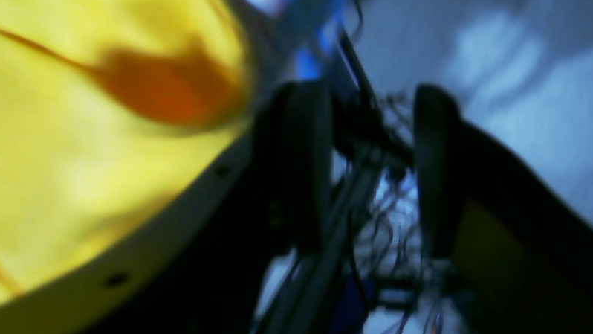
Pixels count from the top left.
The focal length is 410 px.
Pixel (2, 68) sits 18 cm from the camera.
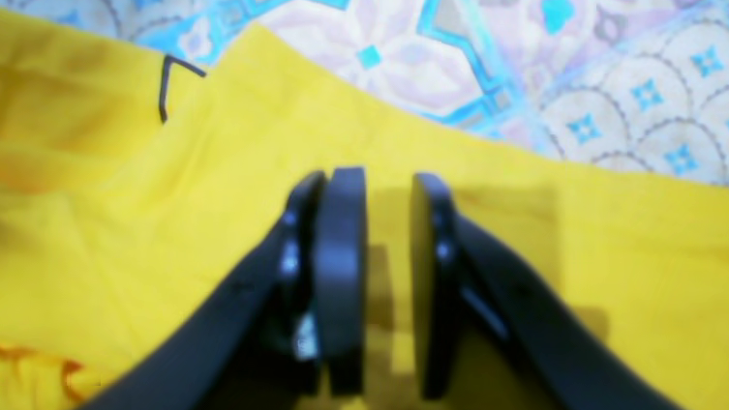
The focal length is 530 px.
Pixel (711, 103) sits 20 cm from the camera.
